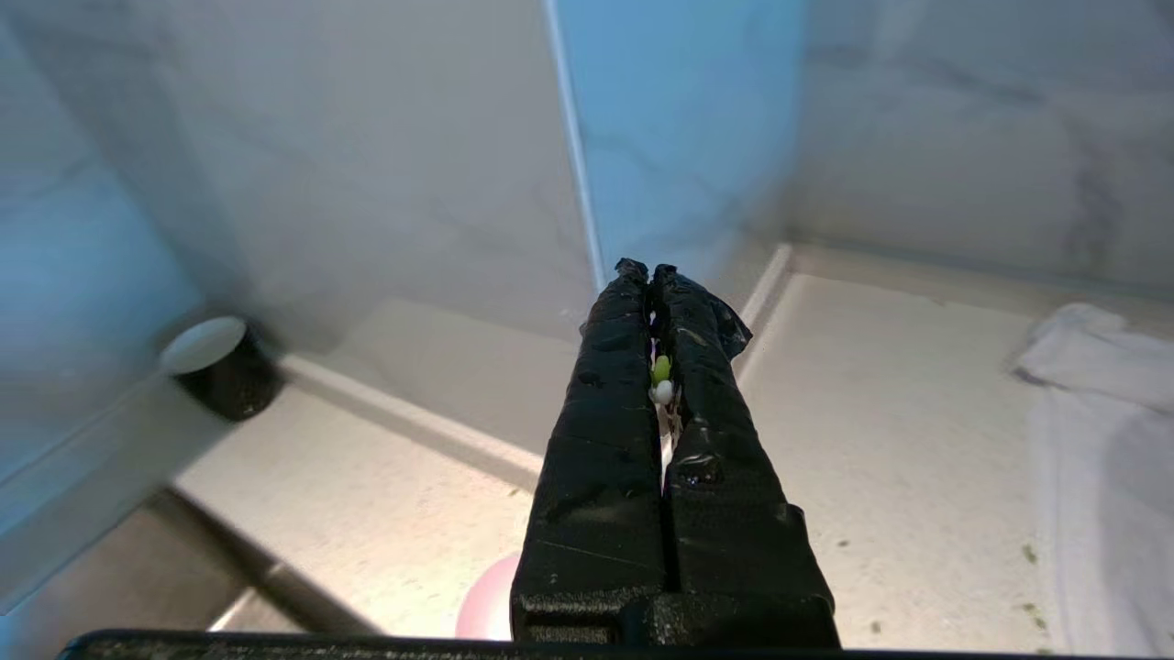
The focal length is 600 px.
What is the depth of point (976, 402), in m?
0.549
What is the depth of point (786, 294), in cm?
70.3
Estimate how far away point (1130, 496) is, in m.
0.458
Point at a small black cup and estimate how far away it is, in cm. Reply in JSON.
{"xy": [214, 360], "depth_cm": 62.3}
